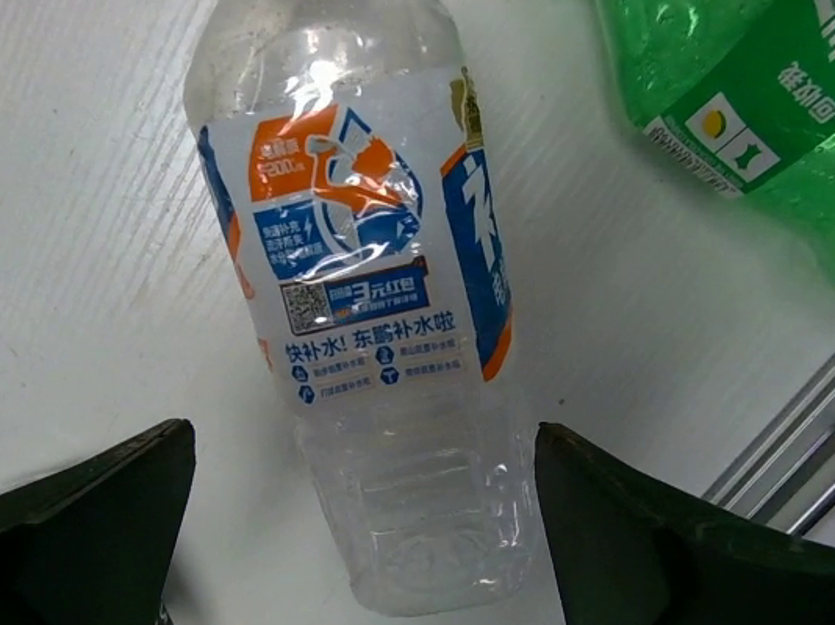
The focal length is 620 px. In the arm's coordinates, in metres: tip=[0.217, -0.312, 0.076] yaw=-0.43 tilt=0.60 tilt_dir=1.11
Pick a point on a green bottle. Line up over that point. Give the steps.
Green bottle: at (762, 86)
Going straight down, the gripper lands at: (362, 428)
Error right in the picture ≈ 0.091 m
Error up in the picture ≈ 0.080 m
Picture right, in the arm's axes = (cos(yaw), sin(yaw)) = (cos(-0.43), sin(-0.43)) = (0.909, -0.417)
Picture up, in the arm's axes = (-sin(yaw), cos(yaw)) = (0.417, 0.909)
Move = error right × picture right + error up × picture up = 0.091 × (0.909, -0.417) + 0.080 × (0.417, 0.909) = (0.116, 0.035) m
Goal = tip + move = (0.217, -0.312) + (0.116, 0.035) = (0.333, -0.277) m
Distance to move = √(0.116² + 0.035²) = 0.121 m
Lined up before moving (within 0.02 m)? 0.121 ≥ 0.02, so no
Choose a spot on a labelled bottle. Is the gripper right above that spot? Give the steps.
Labelled bottle: at (330, 103)
Going straight down, the gripper lands at: (362, 428)
Error right in the picture ≈ -0.006 m
Error up in the picture ≈ 0.074 m
Picture right, in the arm's axes = (cos(yaw), sin(yaw)) = (cos(-0.43), sin(-0.43)) = (0.909, -0.417)
Picture up, in the arm's axes = (-sin(yaw), cos(yaw)) = (0.417, 0.909)
Move = error right × picture right + error up × picture up = -0.006 × (0.909, -0.417) + 0.074 × (0.417, 0.909) = (0.025, 0.070) m
Goal = tip + move = (0.217, -0.312) + (0.025, 0.070) = (0.242, -0.242) m
Distance to move = √(0.025² + 0.070²) = 0.074 m
Lined up (within 0.02 m)? 0.074 ≥ 0.02, so no
